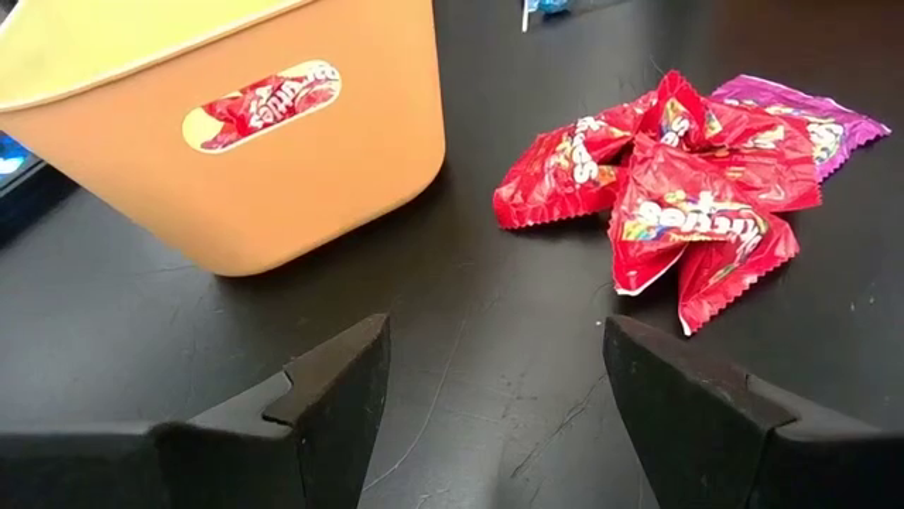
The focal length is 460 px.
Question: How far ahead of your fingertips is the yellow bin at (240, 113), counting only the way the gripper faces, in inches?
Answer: roughly 8 inches

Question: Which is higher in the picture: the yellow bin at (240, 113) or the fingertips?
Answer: the yellow bin at (240, 113)

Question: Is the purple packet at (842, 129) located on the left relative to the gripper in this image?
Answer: nope

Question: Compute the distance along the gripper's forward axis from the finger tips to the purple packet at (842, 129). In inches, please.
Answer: roughly 5 inches

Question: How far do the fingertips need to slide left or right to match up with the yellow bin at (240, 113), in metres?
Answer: left 0.15 metres

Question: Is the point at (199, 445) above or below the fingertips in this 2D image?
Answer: below

